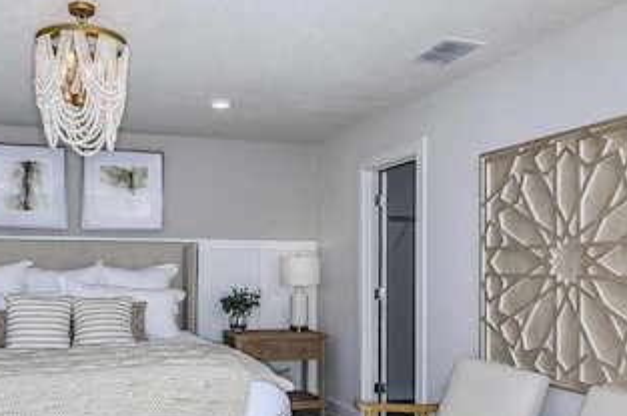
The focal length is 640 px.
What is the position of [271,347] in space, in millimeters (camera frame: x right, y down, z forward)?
(-352, 1132, 5085)

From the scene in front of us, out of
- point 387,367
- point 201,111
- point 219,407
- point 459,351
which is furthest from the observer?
point 387,367

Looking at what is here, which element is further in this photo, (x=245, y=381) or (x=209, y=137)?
(x=209, y=137)

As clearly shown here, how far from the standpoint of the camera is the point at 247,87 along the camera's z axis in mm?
4070

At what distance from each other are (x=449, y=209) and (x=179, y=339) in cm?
204

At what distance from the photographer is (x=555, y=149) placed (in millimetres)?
3277

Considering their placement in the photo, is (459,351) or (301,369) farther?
(301,369)

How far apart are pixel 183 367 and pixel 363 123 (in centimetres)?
275

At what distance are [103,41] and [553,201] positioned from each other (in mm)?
2208

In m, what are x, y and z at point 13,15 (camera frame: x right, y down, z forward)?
(-1.35, -0.87, 2.79)

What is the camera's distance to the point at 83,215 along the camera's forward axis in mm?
5150

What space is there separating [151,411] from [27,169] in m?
3.03

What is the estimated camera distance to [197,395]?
9.50 ft

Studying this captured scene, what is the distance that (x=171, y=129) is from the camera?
5228 millimetres

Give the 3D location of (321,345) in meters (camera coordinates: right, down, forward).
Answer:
(0.05, 1.14, 5.25)

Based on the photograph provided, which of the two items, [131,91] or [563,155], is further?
[131,91]

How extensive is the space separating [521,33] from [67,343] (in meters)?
3.16

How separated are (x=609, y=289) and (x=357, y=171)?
2547mm

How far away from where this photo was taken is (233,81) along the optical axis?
3.93 meters

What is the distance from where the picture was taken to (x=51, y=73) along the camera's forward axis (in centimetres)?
255

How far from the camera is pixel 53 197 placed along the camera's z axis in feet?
16.6

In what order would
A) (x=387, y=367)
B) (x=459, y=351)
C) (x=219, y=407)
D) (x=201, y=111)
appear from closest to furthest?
(x=219, y=407)
(x=459, y=351)
(x=201, y=111)
(x=387, y=367)

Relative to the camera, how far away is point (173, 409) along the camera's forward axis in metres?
2.82
